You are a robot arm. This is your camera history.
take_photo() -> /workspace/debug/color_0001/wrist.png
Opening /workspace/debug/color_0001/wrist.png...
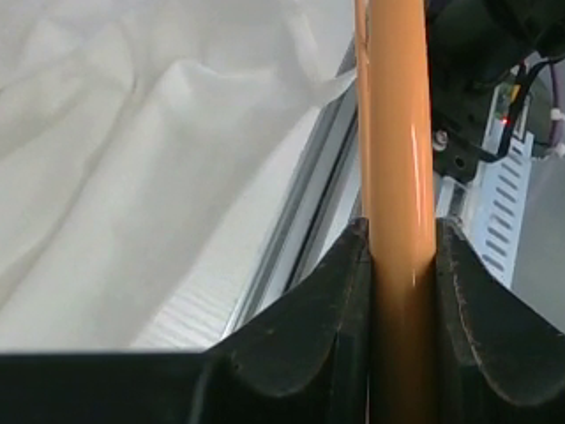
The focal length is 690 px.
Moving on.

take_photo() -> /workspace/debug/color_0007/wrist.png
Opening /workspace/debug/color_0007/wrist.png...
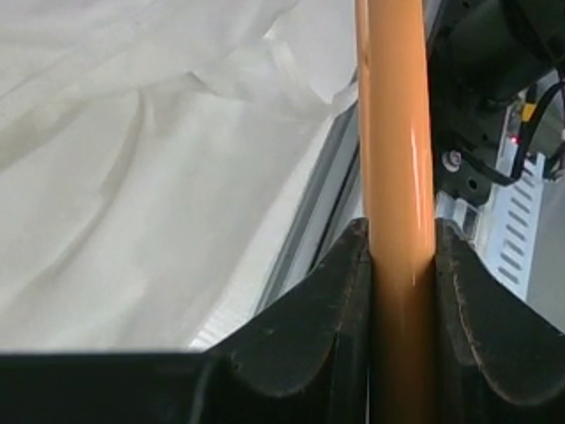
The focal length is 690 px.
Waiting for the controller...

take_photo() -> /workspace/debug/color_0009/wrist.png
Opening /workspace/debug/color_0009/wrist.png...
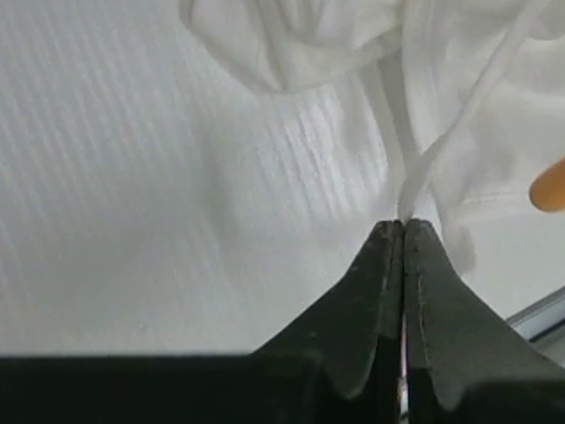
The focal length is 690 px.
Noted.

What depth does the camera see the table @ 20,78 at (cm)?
Close to 17.3 cm.
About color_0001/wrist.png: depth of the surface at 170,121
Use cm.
About 35.0 cm from the camera.
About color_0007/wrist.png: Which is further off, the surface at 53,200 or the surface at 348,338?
It would be the surface at 53,200.
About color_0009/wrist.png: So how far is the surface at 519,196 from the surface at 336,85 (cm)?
8.0 cm
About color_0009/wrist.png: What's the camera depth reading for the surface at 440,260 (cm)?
Maybe 11.6 cm.
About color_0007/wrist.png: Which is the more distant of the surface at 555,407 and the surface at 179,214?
That's the surface at 179,214.
